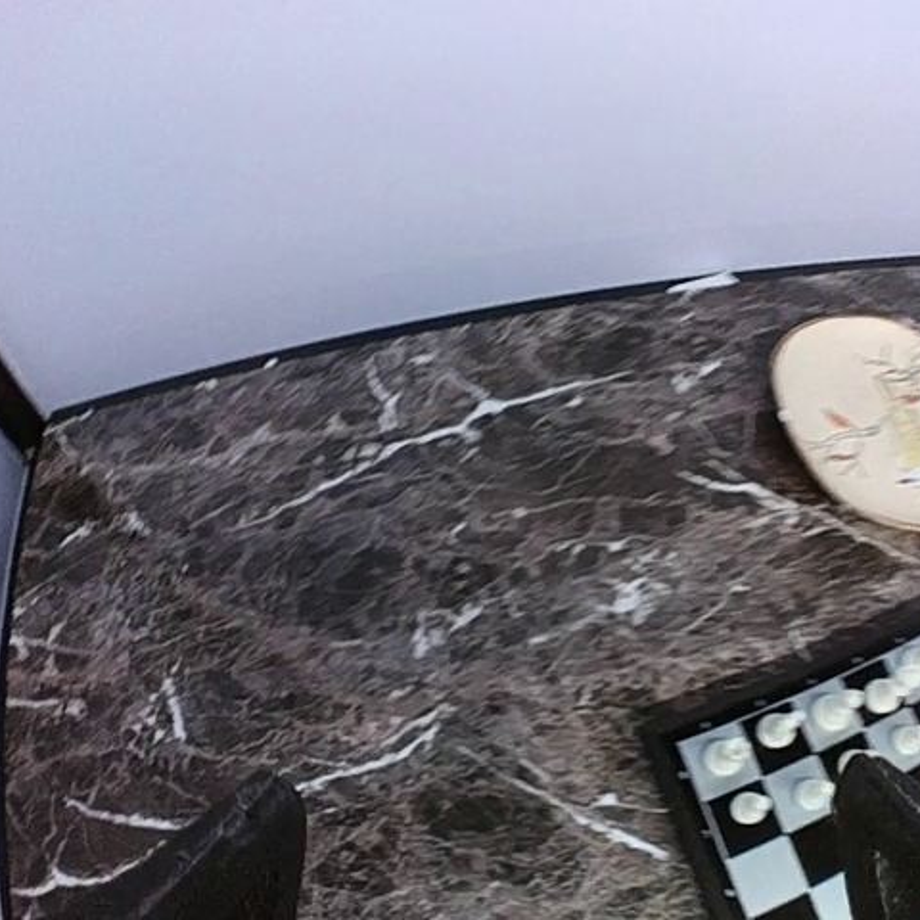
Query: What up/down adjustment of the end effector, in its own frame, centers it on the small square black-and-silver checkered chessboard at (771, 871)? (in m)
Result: 0.194 metres down.
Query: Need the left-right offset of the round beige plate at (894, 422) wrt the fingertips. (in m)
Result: 0.240 metres right.
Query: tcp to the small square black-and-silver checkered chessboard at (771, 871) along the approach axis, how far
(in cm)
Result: ~9.6 centimetres.
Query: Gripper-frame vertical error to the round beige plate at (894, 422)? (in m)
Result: 0.063 metres down.
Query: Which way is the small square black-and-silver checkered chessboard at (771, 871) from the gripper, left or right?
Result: Right.
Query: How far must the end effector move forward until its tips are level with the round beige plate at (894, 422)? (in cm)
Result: ~34.7 centimetres.
